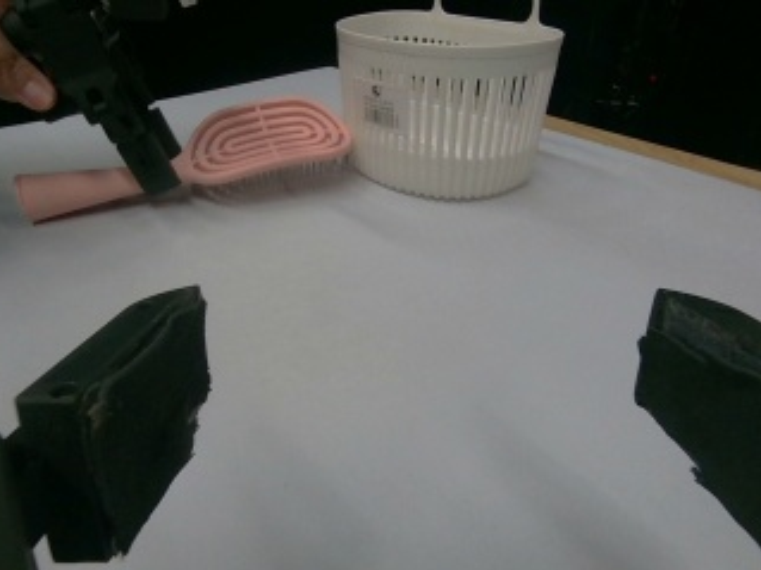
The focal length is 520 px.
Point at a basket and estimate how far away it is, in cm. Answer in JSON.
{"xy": [449, 108], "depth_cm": 31.8}
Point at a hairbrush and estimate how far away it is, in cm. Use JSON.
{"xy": [263, 141], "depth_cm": 36.1}
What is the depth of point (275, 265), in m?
0.294
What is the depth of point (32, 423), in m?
0.060
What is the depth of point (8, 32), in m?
0.282
